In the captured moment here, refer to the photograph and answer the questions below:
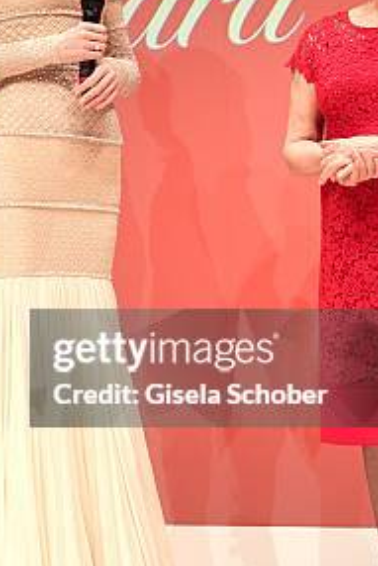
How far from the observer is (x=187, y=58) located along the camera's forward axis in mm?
3945

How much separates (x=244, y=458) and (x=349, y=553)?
355mm

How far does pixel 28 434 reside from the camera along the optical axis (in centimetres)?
311

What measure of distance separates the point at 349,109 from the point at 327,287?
390 mm

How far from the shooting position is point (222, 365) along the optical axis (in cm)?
394

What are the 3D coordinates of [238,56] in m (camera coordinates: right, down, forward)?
(0.13, -0.60, 3.92)

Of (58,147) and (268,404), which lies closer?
(58,147)

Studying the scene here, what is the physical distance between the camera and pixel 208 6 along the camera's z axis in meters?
3.93

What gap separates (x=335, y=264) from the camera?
3.23 metres

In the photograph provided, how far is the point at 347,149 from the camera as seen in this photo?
3.06m

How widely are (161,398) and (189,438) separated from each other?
0.51 feet

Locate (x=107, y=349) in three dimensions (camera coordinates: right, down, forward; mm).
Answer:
(-176, 143, 3231)

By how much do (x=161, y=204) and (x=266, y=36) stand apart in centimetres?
53

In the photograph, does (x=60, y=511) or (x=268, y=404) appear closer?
(x=60, y=511)

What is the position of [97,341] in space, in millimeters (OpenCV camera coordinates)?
(-197, 126, 3213)

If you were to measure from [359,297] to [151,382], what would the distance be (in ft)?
2.54

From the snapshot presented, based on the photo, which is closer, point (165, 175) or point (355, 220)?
point (355, 220)

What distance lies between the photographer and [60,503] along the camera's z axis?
3.09 m

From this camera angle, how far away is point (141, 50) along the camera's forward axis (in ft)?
13.0

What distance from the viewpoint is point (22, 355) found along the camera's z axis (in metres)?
3.15

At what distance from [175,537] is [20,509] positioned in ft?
3.10
